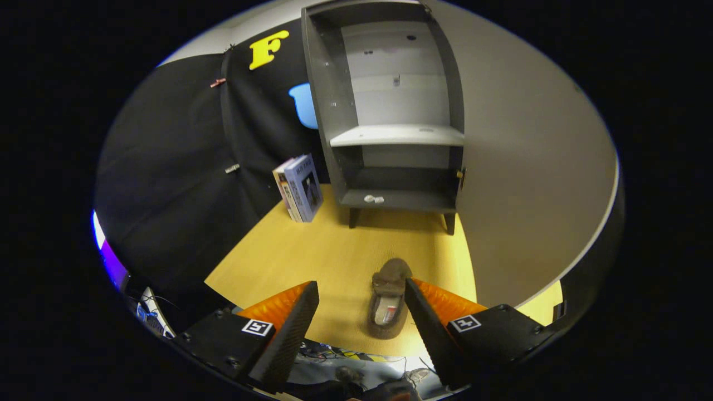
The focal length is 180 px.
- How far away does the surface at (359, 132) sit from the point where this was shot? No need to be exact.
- 0.48 meters
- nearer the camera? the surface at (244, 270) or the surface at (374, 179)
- the surface at (244, 270)
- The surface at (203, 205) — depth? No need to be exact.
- 0.65 meters
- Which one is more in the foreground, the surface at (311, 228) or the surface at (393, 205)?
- the surface at (393, 205)
